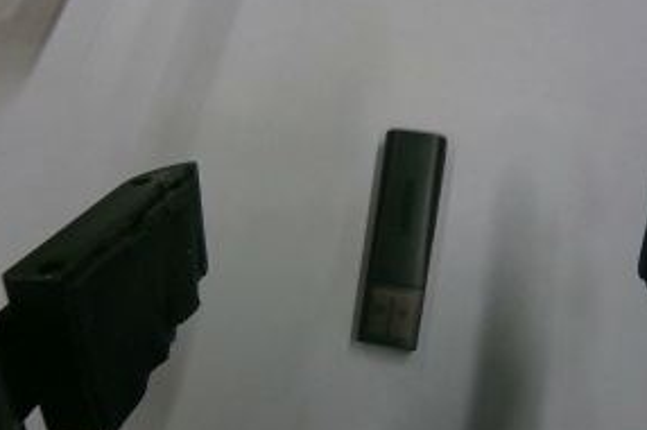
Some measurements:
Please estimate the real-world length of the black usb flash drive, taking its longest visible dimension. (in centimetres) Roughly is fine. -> ~6cm
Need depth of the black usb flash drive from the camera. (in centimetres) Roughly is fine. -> ~14cm
